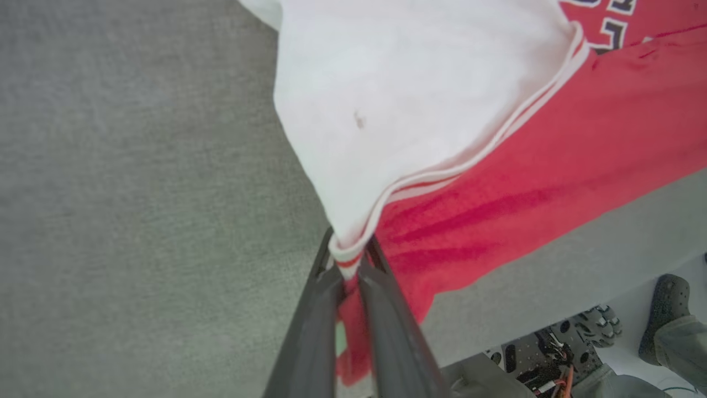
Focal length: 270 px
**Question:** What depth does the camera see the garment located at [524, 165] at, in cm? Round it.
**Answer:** 14 cm, roughly.

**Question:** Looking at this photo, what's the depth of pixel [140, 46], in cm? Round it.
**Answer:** Roughly 11 cm from the viewpoint.

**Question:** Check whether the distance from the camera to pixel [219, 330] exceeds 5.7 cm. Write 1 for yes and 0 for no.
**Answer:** 1

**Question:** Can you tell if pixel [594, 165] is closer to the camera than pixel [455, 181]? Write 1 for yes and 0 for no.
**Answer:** 0

